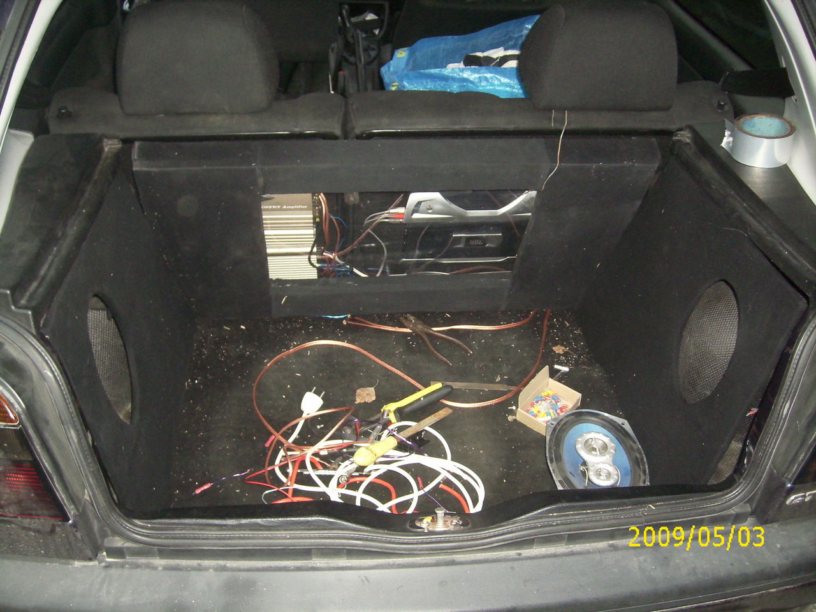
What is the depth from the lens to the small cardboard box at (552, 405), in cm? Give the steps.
Edges: (562, 383), (525, 425)
Actual span across the line of sight ≈ 10.7 cm
Apparent span = sqrt((562 - 525)^2 + (425 - 383)^2) = 56 px
Focal length ≈ 750 px
Depth = focal length * actual span / apparent span = 750 * 10.7 / 56 = 143.3 cm
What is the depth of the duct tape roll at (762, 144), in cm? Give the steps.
Edges: (721, 141), (793, 141)
Actual span across the line of sight ≈ 11.5 cm
Apparent span = 793 - 721 = 72 px
Depth = focal length * actual span / apparent span = 750 * 11.5 / 72 = 119.8 cm
